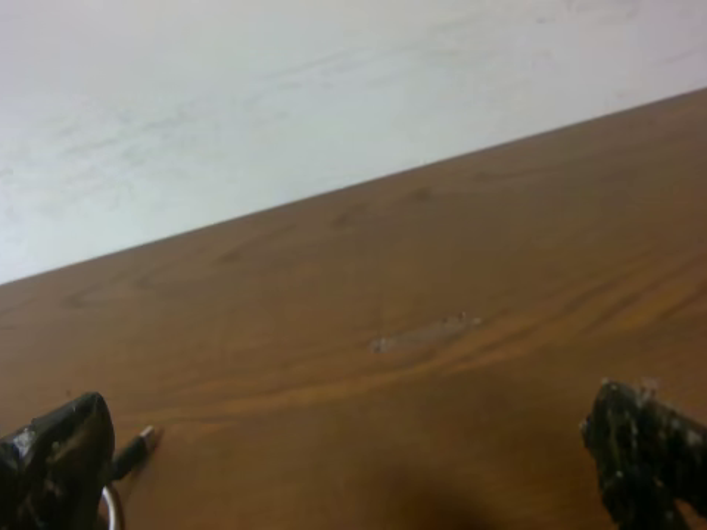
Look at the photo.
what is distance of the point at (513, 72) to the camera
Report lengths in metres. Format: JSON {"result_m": 0.566}
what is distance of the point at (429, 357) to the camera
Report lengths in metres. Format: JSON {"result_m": 0.337}
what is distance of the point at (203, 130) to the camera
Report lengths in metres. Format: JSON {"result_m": 0.571}
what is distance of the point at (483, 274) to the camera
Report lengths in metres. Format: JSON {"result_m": 0.400}
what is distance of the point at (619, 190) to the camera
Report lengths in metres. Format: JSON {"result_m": 0.451}
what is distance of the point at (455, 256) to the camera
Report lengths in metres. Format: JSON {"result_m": 0.430}
